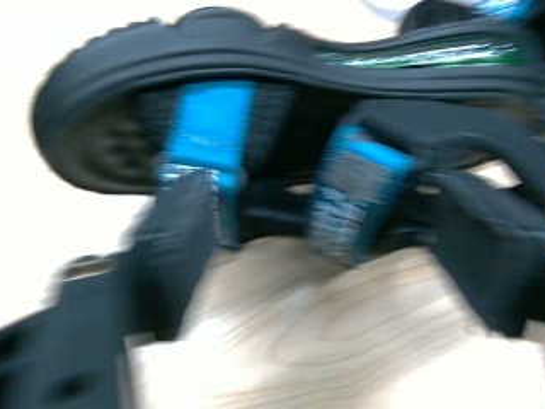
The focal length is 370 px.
In the comparison between the blue straps at (215,120) and the spot at pixel (7,137), the closer to the camera is the blue straps at (215,120).
From the blue straps at (215,120) to the side-lying sandal at (281,51) it is 2 cm.
The side-lying sandal at (281,51) is at a depth of 9 cm.
